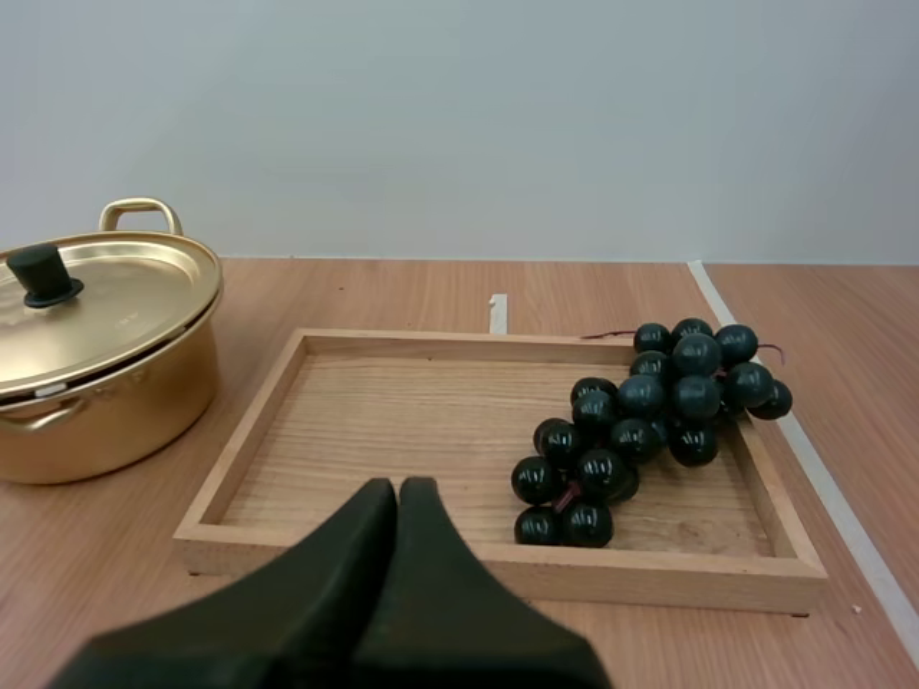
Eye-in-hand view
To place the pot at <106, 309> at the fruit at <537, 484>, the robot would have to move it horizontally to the right in the image.
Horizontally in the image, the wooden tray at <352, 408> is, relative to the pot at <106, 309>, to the right.
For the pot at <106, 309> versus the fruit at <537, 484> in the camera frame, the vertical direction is up.
